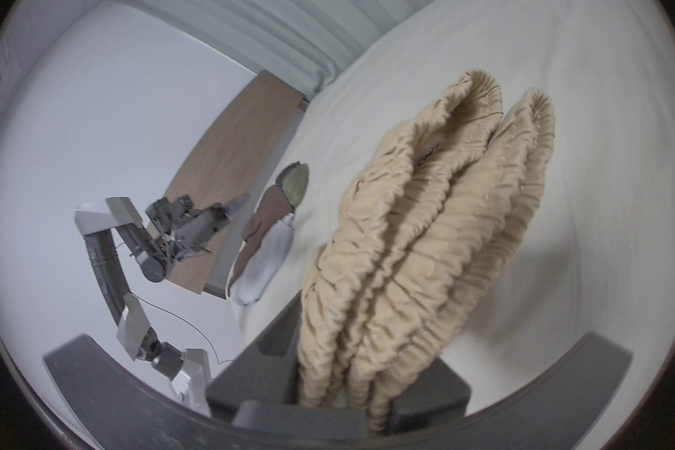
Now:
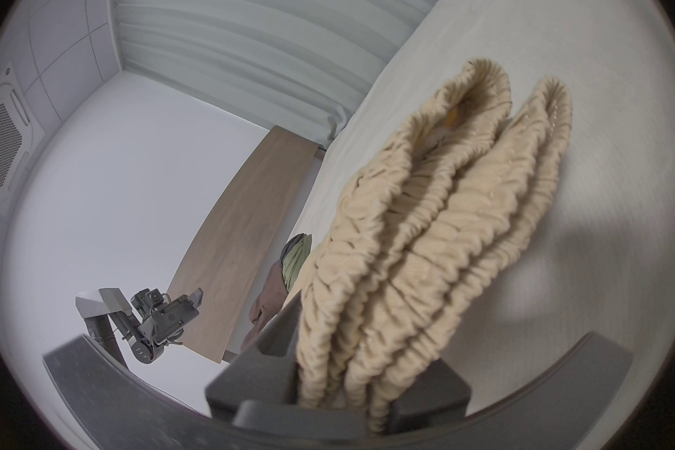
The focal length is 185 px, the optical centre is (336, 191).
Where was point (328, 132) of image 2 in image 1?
[315, 84]
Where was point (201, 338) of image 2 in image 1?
[183, 270]
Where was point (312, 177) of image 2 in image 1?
[294, 124]
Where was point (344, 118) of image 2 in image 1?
[333, 74]
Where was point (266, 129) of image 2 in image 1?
[253, 73]
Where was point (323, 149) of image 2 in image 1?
[307, 100]
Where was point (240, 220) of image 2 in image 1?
[225, 156]
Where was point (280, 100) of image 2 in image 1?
[274, 46]
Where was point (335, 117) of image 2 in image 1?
[324, 71]
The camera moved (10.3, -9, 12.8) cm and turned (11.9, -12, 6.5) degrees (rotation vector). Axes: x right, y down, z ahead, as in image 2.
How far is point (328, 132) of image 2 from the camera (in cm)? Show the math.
Match in image 1: (315, 84)
Lens distortion: too large to triangulate
Estimated depth ≈ 125.0 cm
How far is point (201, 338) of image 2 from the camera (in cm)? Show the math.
Match in image 1: (183, 270)
Lens distortion: too large to triangulate
Estimated depth ≈ 61.1 cm
